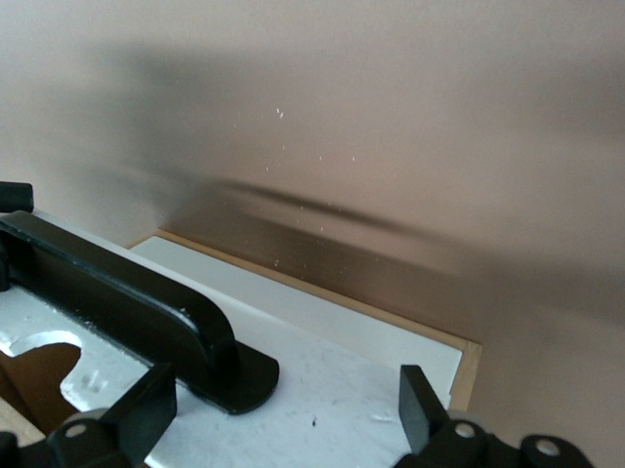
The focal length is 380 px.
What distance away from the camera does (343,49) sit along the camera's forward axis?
0.216 metres

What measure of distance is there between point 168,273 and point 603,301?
244mm

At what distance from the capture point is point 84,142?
16.17 inches

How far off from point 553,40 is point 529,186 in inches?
2.76

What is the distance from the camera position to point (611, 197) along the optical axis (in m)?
0.183

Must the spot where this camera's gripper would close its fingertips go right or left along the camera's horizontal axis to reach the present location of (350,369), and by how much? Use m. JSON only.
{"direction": "right", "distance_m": 0.026}

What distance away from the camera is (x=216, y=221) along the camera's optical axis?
356 millimetres

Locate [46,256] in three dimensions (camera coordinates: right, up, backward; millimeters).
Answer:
(-144, -12, -201)

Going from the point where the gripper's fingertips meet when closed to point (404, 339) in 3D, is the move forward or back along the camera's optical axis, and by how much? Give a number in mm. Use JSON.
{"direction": "forward", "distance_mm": 103}

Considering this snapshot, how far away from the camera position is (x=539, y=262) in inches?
8.54

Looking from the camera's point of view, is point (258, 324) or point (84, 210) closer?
point (258, 324)

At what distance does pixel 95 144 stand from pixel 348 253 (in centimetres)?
30.5

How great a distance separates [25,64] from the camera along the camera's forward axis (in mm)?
396

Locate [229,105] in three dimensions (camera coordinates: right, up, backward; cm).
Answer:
(-6.4, 9.7, -28.2)

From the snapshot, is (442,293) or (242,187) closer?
(442,293)

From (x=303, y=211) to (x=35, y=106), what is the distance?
0.360m

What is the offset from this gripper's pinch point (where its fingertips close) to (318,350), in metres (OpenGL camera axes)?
(0.013, 0.009, -0.004)

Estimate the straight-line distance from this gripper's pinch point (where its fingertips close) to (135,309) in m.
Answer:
0.078

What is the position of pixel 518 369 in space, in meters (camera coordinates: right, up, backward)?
(0.140, -0.092, -0.259)

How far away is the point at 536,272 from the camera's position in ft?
0.723

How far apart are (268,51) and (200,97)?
0.078m

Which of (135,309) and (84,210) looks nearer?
(135,309)

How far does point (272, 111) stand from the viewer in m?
0.263

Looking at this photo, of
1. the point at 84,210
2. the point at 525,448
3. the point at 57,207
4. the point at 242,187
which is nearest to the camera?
the point at 525,448

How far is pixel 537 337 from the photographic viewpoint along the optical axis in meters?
0.240

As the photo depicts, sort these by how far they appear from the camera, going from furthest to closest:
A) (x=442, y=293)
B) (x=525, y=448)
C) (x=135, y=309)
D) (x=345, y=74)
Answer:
(x=442, y=293) > (x=345, y=74) > (x=135, y=309) > (x=525, y=448)

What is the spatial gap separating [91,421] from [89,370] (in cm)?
5.8
